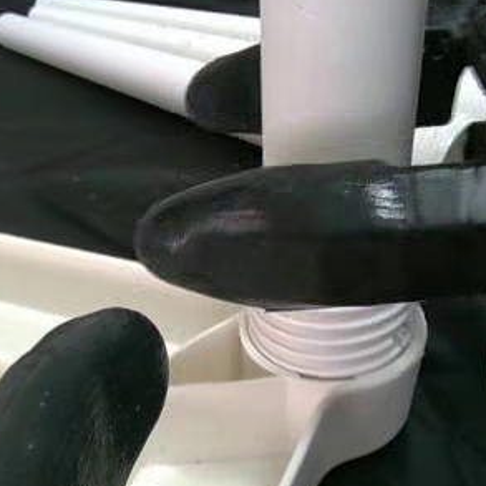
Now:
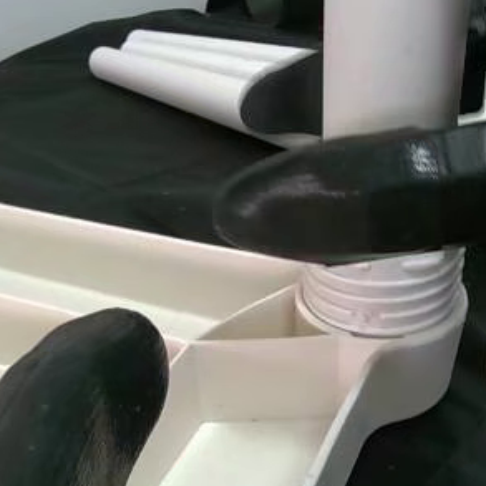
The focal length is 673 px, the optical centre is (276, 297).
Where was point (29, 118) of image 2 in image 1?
out of view
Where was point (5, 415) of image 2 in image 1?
on the gripper
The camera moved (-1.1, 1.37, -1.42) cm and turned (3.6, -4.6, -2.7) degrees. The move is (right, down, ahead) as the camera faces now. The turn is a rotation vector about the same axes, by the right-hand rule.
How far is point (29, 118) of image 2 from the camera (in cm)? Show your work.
Match in image 1: out of view, so can't triangulate
Estimated depth ≈ 47.0 cm
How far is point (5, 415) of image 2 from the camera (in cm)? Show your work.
Match in image 1: it moves with the camera, so can't triangulate
Estimated depth ≈ 6.6 cm
